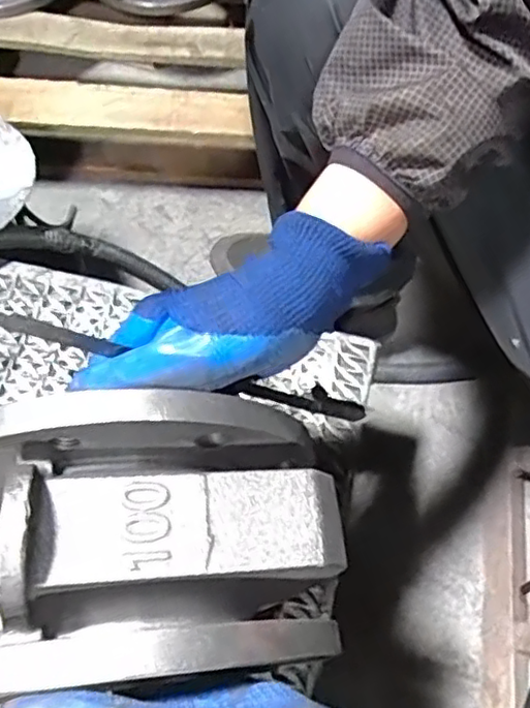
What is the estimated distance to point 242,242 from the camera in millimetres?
809

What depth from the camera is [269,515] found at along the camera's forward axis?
0.303 m

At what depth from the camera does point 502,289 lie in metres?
0.409

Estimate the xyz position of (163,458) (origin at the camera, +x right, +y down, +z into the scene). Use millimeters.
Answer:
(-50, 51, 333)

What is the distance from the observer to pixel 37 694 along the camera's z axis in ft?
0.813

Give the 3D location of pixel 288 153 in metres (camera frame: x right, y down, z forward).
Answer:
(0.017, -0.146, 0.470)

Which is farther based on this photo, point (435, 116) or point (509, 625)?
point (509, 625)

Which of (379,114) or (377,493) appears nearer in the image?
(379,114)

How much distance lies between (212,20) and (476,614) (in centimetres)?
92.2

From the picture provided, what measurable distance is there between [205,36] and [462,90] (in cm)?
62.0

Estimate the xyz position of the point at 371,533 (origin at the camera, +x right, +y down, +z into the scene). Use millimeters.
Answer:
(110, 184, 694)

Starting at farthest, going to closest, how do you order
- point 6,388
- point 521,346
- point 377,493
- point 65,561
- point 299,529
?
point 377,493
point 6,388
point 521,346
point 299,529
point 65,561

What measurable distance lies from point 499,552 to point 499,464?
3.54 inches

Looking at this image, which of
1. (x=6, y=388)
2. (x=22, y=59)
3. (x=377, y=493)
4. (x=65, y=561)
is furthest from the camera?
(x=22, y=59)

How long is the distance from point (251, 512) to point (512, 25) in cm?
25.6

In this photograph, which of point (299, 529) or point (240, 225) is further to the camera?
point (240, 225)

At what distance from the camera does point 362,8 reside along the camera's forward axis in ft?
1.065

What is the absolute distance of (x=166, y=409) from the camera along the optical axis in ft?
0.981

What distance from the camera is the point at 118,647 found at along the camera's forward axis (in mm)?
255

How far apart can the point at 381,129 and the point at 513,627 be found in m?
0.498

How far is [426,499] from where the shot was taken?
70.9 centimetres

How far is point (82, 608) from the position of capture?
0.293 meters

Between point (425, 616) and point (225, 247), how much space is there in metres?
0.461
